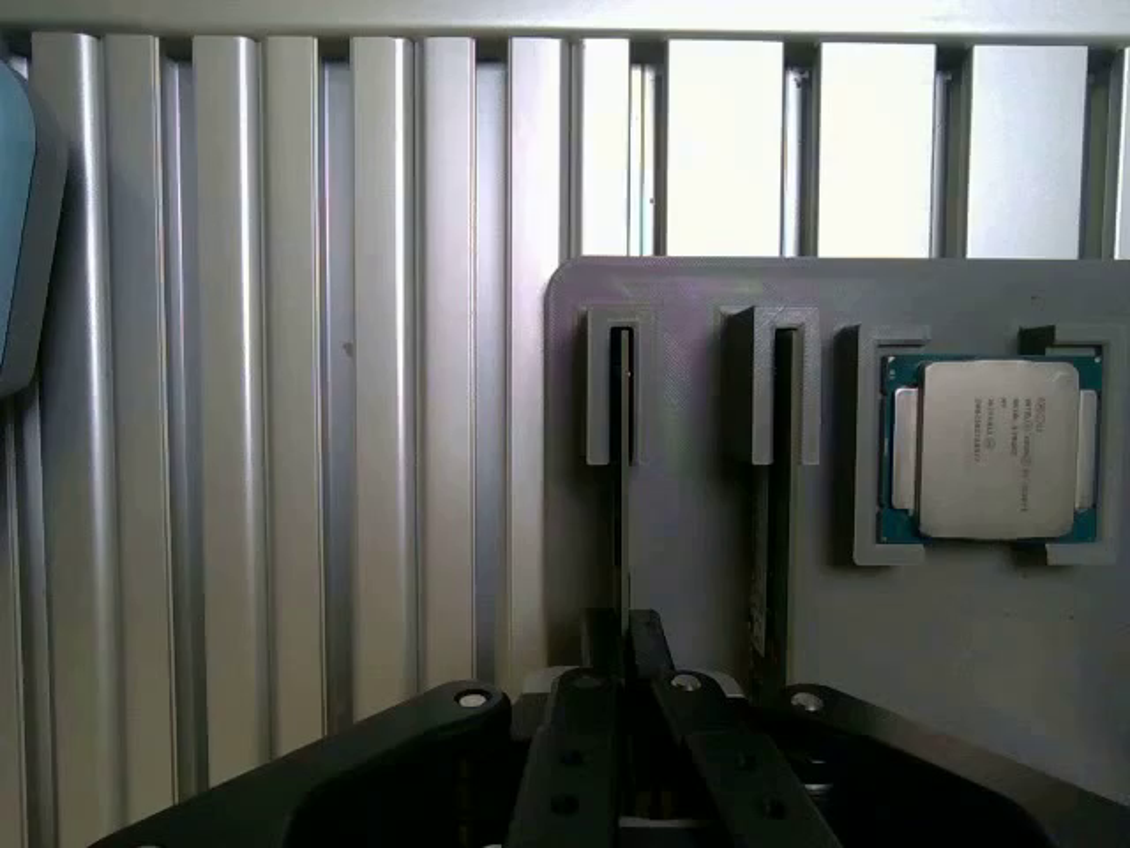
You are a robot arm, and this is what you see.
Query: If a divider were set up midway between the ram and the processor chip at pixel (996,449), which compartment would the processor chip at pixel (996,449) end up in, from the camera's view: left or right?
(A) right
(B) left
Result: (A)
Query: Suppose a robot labels objects in order along a horizontal pass, and the processor chip at pixel (996,449) gets an earlier label than the ram. Did it start at the left or right?
(A) left
(B) right
Result: (B)
